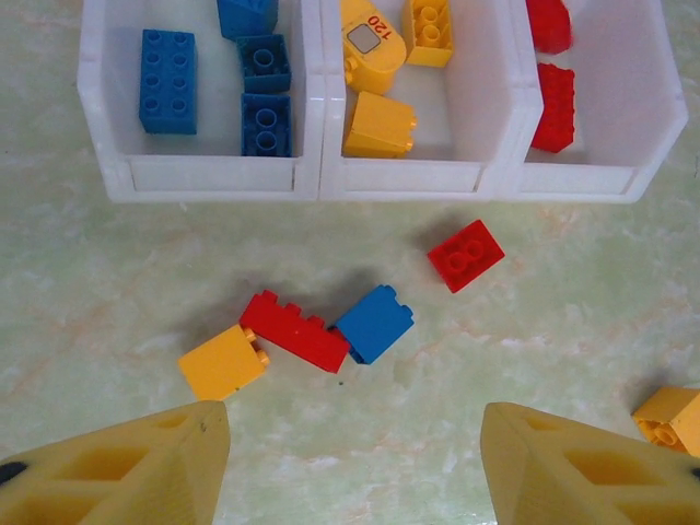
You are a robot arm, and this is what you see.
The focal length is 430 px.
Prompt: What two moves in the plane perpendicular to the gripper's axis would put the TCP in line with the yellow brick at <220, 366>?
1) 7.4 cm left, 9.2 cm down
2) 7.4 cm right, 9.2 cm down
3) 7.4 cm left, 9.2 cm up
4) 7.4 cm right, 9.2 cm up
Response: 1)

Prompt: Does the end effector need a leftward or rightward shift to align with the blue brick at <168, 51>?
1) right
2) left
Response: 2)

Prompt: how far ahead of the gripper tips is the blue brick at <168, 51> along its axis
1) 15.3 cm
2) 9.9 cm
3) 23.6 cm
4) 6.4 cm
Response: 3)

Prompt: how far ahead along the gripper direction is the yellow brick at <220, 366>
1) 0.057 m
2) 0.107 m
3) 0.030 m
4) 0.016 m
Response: 2)

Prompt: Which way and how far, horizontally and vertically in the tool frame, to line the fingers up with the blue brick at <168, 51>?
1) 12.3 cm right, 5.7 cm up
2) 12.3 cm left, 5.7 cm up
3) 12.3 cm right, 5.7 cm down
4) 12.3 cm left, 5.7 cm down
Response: 2)

